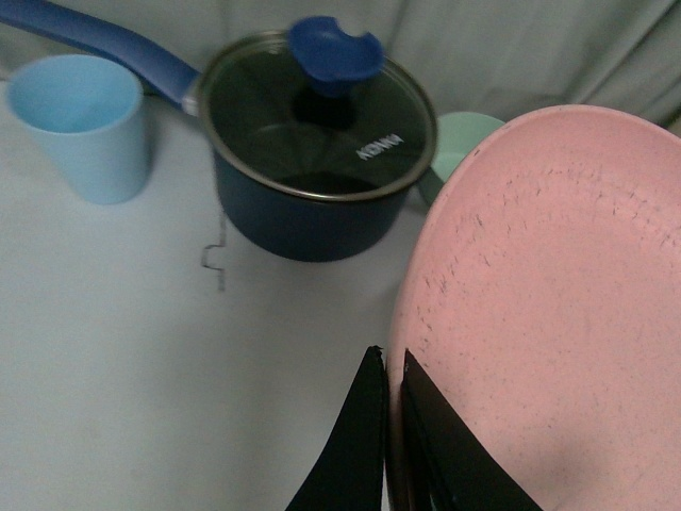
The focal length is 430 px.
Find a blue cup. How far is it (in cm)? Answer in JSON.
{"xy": [80, 121], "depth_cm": 30.6}
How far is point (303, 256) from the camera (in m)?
0.33
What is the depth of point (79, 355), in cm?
26.7
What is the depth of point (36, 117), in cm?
27.5
